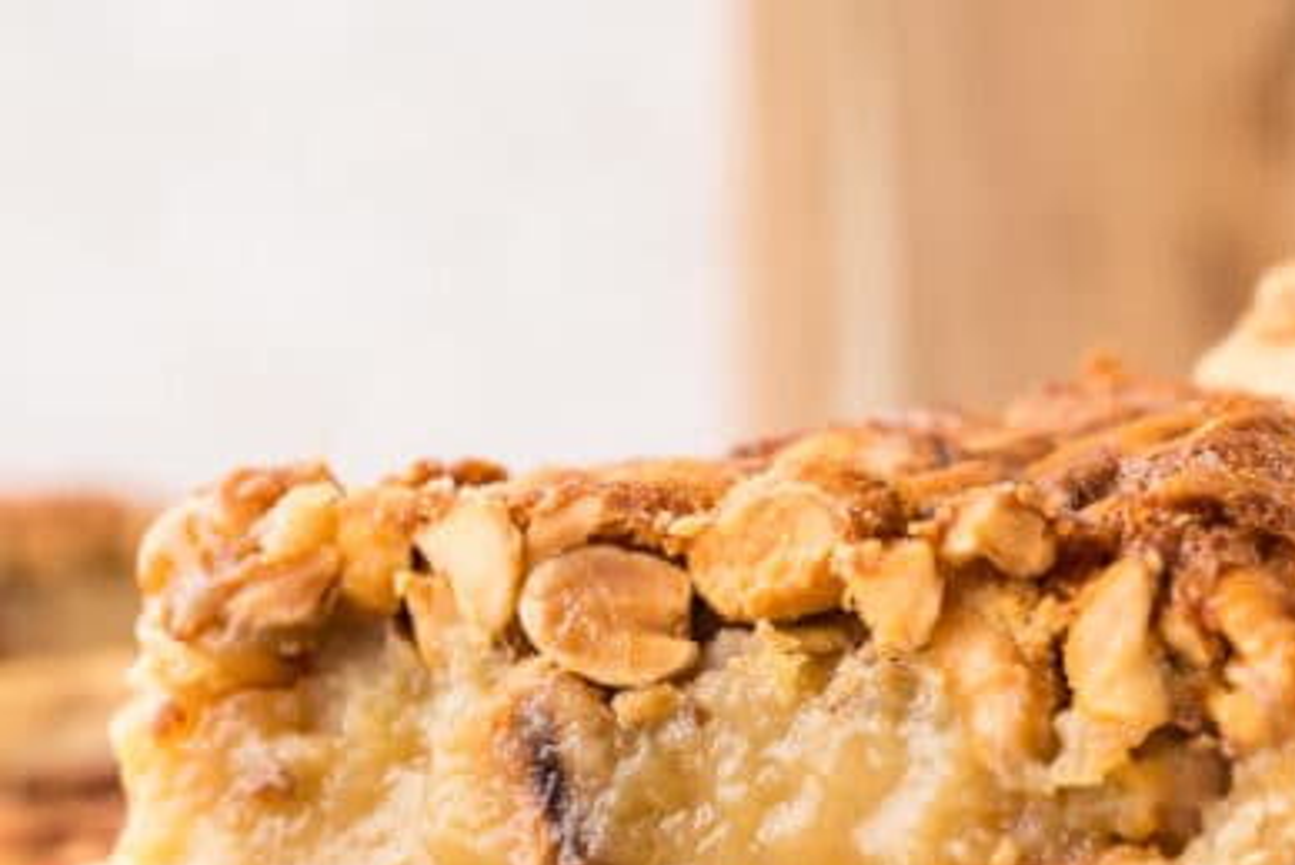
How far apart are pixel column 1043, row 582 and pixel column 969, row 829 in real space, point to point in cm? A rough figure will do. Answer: 2 centimeters.
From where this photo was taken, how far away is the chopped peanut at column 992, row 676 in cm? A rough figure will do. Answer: 33 centimeters.
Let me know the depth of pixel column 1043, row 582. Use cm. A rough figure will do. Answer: 33 centimeters.
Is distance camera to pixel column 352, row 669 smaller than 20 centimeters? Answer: No.
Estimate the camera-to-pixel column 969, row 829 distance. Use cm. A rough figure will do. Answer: 34 centimeters.
